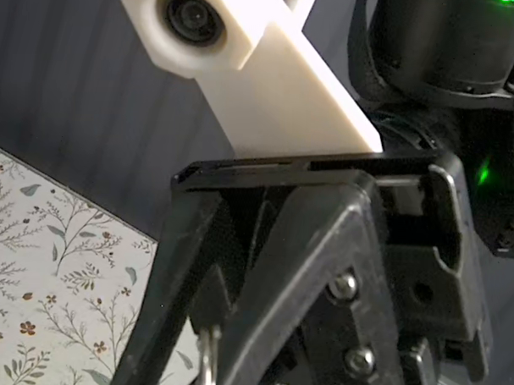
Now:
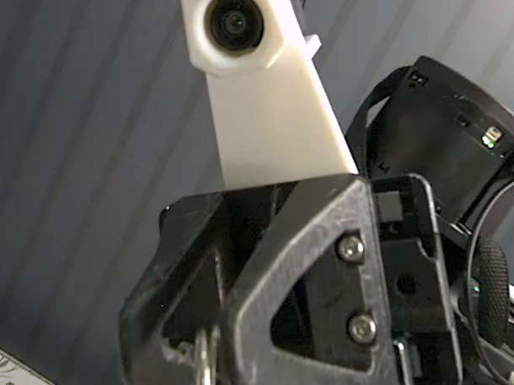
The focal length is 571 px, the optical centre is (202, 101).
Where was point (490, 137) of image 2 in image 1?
moved
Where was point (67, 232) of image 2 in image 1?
[148, 96]
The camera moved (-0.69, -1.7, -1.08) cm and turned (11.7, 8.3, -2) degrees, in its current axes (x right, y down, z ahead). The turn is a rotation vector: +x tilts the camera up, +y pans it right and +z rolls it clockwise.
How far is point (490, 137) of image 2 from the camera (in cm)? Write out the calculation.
Match in image 1: it moved, so can't triangulate
Depth by eye ≈ 24.8 cm
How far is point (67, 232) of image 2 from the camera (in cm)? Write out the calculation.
Match in image 1: (148, 96)
Lens distortion: small, but non-square pixels can throw off triangulation
Depth by eye ≈ 74.9 cm
